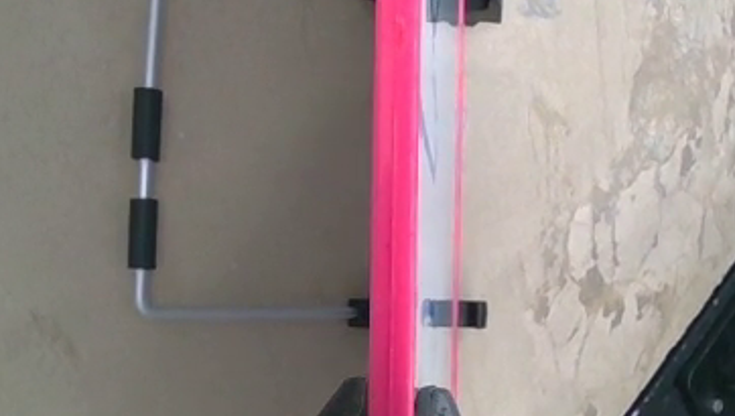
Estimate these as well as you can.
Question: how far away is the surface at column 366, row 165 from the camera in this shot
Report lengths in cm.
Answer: Approximately 40.5 cm.

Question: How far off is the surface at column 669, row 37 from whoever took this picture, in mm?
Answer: Approximately 554 mm.

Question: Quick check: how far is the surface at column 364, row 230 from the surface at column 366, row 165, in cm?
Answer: Approximately 3.0 cm.

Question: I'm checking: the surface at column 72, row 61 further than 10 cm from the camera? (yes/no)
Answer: Yes.

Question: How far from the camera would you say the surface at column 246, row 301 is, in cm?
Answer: Approximately 36.8 cm.

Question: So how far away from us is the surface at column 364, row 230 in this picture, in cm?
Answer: Approximately 40.4 cm.

